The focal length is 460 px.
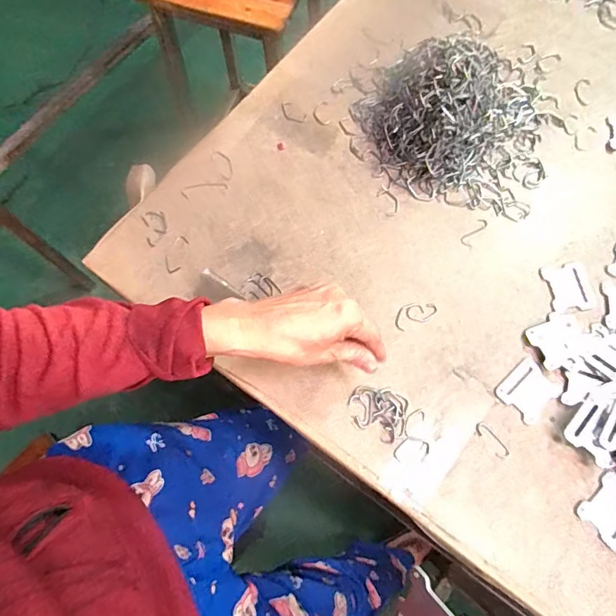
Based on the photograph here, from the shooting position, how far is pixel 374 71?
0.559 m

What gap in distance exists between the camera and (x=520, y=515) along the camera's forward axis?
0.399m

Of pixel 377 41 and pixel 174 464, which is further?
pixel 377 41

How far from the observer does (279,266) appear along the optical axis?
18.82 inches

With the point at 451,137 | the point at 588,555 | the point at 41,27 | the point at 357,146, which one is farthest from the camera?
the point at 41,27

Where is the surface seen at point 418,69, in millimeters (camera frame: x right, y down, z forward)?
(117, -251, 481)

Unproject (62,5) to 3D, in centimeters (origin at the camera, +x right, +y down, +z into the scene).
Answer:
(-95.1, -116.9, 176.8)

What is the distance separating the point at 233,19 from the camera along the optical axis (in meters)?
0.819

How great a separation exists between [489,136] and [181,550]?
0.552 meters

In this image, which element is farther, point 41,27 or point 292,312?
point 41,27

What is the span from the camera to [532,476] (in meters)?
0.411

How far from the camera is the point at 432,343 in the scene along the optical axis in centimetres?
45.2

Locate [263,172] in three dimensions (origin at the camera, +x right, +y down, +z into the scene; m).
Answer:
(-0.050, -0.152, 0.513)

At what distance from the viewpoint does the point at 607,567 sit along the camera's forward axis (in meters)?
0.385

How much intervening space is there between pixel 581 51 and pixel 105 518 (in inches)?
29.39

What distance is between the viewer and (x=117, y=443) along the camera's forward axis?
488 mm

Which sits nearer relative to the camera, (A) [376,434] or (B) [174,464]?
(A) [376,434]

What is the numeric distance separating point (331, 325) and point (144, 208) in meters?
0.274

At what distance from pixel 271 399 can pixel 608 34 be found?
0.630 meters

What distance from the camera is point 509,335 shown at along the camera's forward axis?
0.453 m

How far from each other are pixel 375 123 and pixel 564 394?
1.154 ft

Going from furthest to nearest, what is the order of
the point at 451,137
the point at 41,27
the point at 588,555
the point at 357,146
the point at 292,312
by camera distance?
1. the point at 41,27
2. the point at 357,146
3. the point at 451,137
4. the point at 588,555
5. the point at 292,312

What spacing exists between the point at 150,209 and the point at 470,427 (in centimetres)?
39.5
